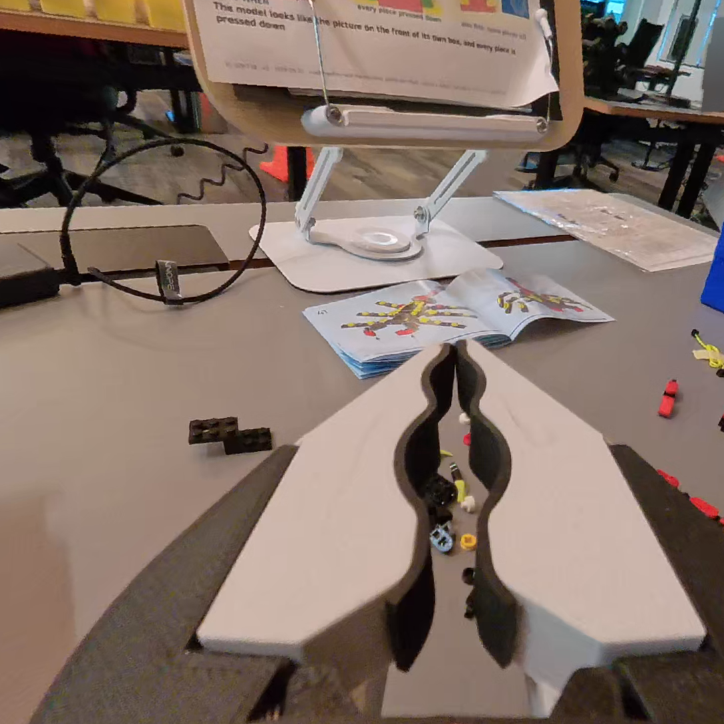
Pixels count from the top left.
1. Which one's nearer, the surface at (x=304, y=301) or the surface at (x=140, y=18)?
the surface at (x=304, y=301)
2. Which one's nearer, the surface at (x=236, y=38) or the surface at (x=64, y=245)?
the surface at (x=236, y=38)
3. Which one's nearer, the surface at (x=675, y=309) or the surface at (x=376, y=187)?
the surface at (x=675, y=309)
